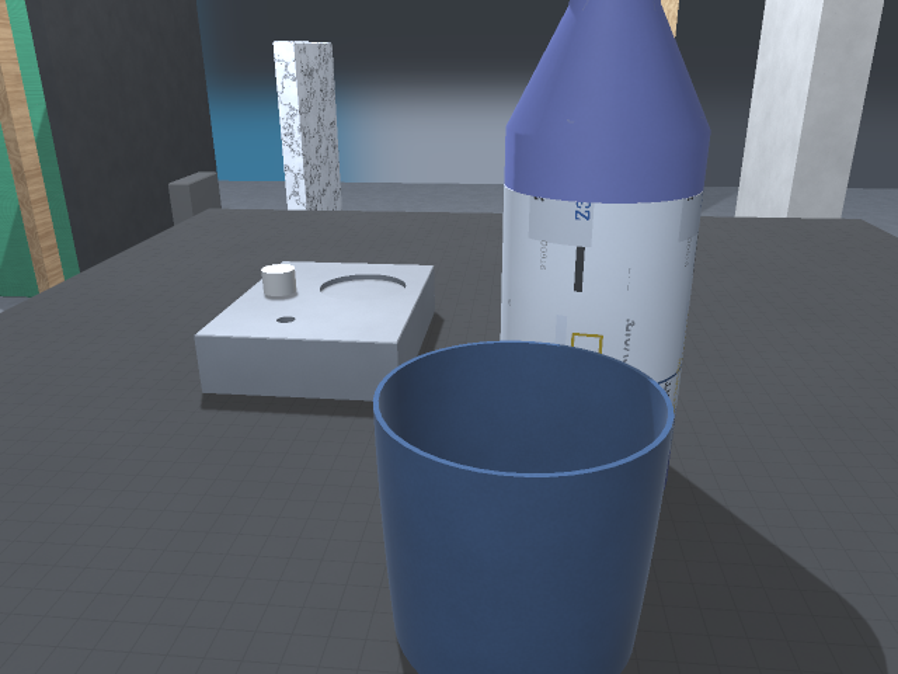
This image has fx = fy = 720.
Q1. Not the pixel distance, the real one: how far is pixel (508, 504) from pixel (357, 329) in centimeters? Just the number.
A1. 18.8

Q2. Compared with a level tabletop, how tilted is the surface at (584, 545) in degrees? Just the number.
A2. 88

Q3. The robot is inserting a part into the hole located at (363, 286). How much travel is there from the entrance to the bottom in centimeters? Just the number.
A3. 0.3

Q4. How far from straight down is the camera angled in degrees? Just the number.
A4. 68

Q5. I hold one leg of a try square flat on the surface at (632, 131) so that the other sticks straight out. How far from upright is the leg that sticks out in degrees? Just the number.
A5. 63

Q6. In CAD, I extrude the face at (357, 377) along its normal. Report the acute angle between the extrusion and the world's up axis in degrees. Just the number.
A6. 90

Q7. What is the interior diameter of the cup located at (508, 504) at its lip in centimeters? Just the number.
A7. 6.8

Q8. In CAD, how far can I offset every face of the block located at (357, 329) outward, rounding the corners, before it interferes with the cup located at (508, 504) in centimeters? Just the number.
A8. 9.9

